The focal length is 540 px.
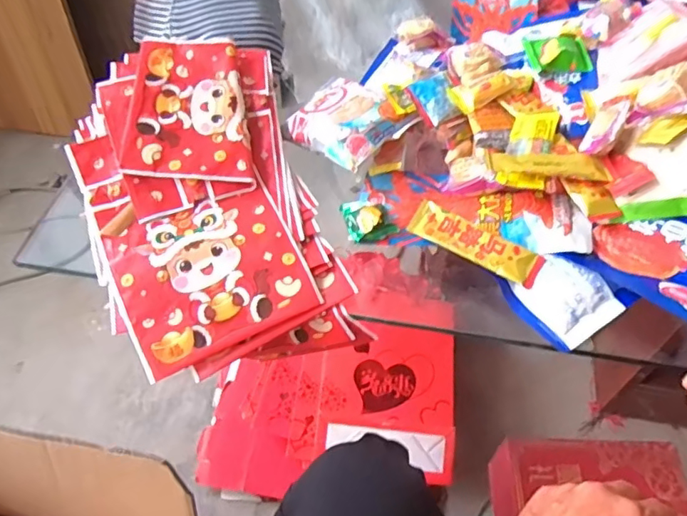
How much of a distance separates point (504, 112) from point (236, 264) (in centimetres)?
28.9

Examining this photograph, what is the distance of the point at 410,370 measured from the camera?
77.3 centimetres

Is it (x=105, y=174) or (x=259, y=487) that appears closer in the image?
(x=105, y=174)

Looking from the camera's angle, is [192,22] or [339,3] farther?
[339,3]

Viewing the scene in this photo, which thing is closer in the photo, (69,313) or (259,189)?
(259,189)

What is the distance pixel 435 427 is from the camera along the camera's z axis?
740 mm

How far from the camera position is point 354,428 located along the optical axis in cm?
73.0

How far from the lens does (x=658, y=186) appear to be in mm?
422

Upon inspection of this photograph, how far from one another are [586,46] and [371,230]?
0.29m

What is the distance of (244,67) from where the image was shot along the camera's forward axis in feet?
1.72

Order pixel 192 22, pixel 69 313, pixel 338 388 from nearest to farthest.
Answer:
pixel 192 22, pixel 338 388, pixel 69 313

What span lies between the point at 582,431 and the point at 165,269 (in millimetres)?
703

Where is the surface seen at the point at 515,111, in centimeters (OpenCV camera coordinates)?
(16.3, -13.9, 51.2)

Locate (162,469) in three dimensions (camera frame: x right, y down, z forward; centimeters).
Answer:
(-16.1, 18.8, 47.9)

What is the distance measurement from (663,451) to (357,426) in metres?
0.36

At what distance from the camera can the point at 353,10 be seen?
1008 millimetres

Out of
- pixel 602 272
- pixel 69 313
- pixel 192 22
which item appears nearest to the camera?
pixel 602 272

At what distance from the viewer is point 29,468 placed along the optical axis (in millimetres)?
514

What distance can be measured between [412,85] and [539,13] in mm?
251

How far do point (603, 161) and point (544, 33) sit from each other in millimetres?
183

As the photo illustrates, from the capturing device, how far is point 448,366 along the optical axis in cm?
77.5

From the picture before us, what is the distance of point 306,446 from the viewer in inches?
28.54

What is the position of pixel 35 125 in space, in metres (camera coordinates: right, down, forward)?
(-0.701, -0.302, 1.225)
